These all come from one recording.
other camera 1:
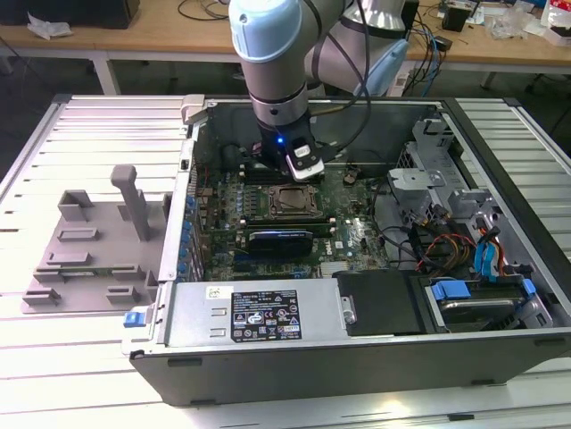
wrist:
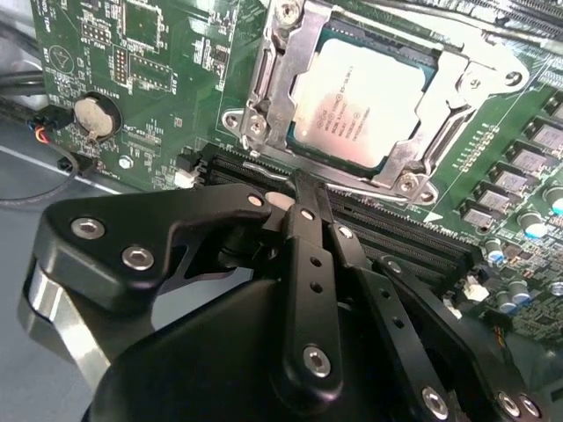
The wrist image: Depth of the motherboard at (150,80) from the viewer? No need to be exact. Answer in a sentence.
The depth is 157 millimeters.
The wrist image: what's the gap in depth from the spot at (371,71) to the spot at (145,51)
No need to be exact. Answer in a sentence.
The spot at (145,51) is farther by 24 millimeters.
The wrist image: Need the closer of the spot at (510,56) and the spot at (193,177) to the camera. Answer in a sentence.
That's the spot at (510,56).
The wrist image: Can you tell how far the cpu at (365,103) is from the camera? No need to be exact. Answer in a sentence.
Its depth is about 132 millimeters.
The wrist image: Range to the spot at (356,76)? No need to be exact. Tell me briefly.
Maybe 127 millimeters.
